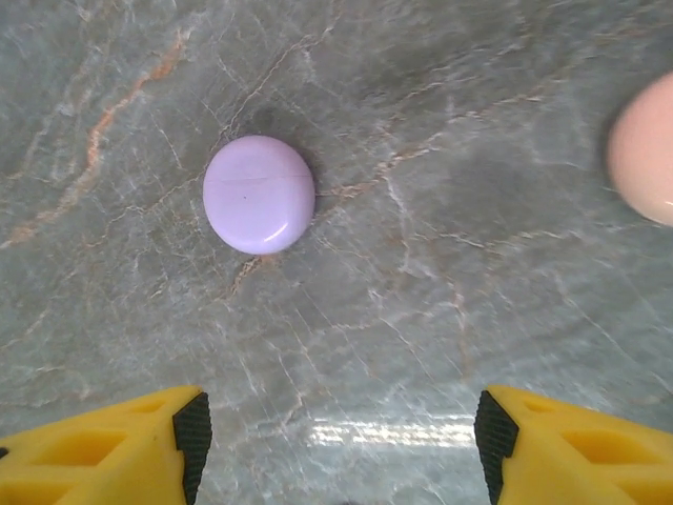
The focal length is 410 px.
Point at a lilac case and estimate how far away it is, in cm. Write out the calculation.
Location: (260, 194)
Endpoints: (259, 136), (259, 255)
Size in pixels = 255 - 136 = 119 px
Real size ≈ 4.8 cm
Distance from the camera = focal length * real size / size in pixels = 410 * 4.8 / 119 = 16.5 cm
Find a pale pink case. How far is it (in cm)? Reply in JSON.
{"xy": [644, 162], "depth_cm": 12.3}
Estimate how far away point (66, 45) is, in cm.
21.0
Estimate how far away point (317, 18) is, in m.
0.167
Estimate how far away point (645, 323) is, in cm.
14.5
